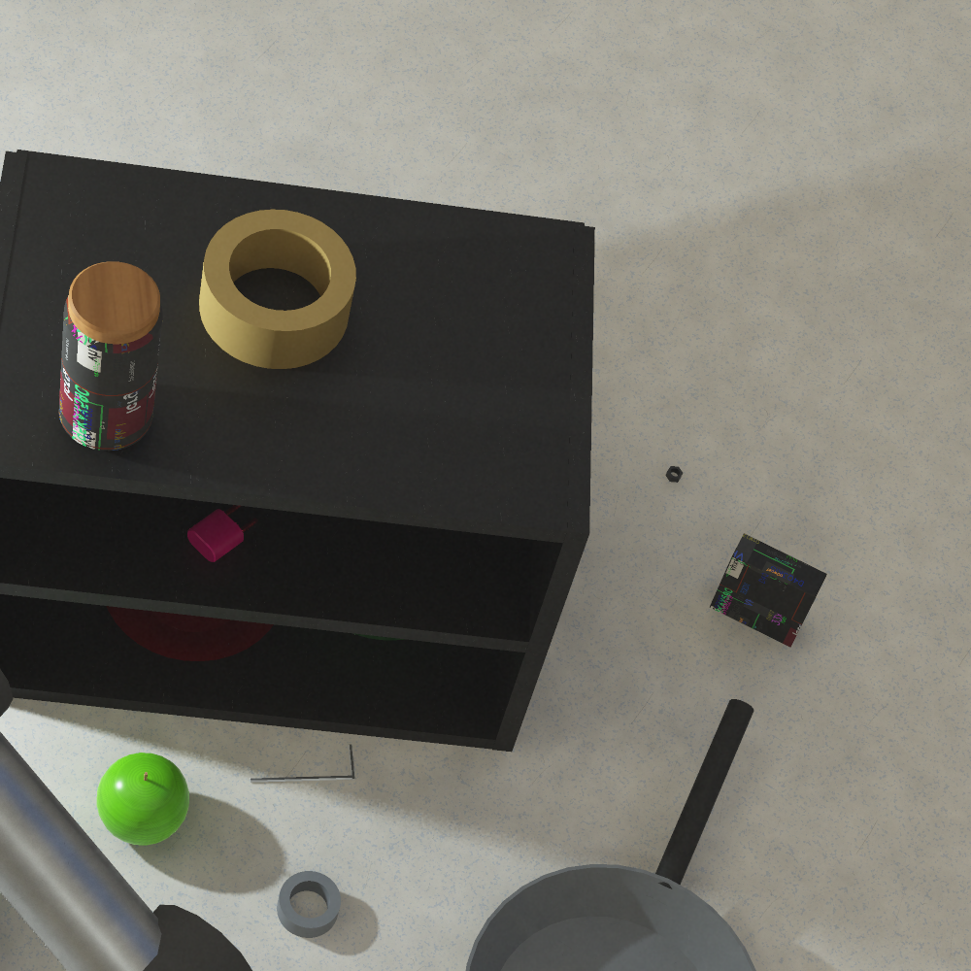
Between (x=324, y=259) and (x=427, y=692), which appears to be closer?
(x=324, y=259)

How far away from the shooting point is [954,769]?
2.345 m

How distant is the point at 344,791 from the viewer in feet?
7.352

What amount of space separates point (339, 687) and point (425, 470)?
0.328 metres

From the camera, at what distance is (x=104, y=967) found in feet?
5.922

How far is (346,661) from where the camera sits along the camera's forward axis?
7.510 feet

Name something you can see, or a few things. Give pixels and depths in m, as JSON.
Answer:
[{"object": "hex key", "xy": [314, 778], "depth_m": 2.240}, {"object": "box", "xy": [767, 589], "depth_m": 2.337}]

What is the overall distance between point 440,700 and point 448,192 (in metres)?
0.561

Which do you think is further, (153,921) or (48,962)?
(48,962)

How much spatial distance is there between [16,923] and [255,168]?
0.798 m

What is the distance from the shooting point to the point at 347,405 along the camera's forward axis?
2.031 meters

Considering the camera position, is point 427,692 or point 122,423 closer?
point 122,423

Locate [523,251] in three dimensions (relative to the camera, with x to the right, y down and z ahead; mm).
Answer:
(30, -182, 2138)

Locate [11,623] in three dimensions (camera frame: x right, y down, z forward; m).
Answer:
(-0.392, 0.114, 2.258)

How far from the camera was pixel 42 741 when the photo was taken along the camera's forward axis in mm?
2223

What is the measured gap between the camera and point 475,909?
220.2cm

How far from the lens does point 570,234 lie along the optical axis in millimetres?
2155

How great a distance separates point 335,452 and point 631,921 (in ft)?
1.597
